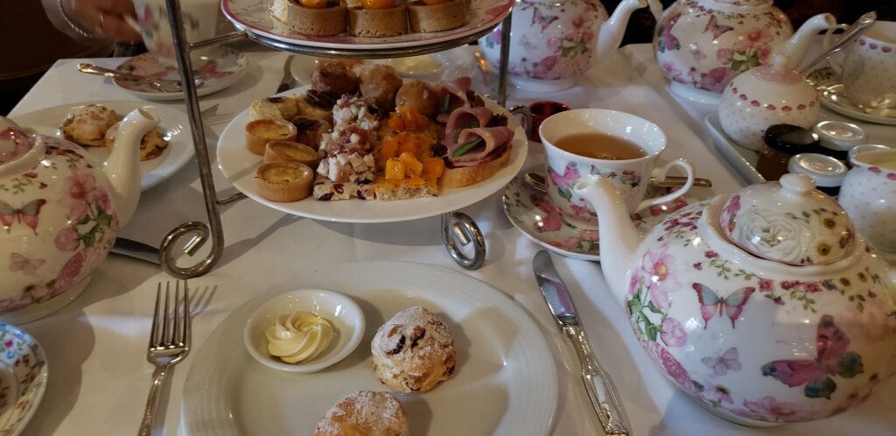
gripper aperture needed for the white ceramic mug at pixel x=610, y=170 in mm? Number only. 92
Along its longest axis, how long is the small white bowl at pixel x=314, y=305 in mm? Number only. 80
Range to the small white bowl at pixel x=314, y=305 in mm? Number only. 498
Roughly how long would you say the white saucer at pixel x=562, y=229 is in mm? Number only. 152
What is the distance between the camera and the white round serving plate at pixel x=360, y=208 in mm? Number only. 536
